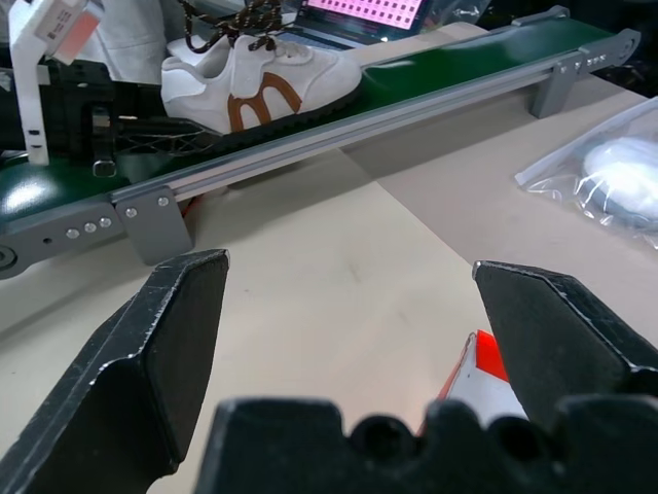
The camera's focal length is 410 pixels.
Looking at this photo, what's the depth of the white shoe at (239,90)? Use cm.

28.7 cm.

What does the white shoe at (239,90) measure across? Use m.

0.060 m.

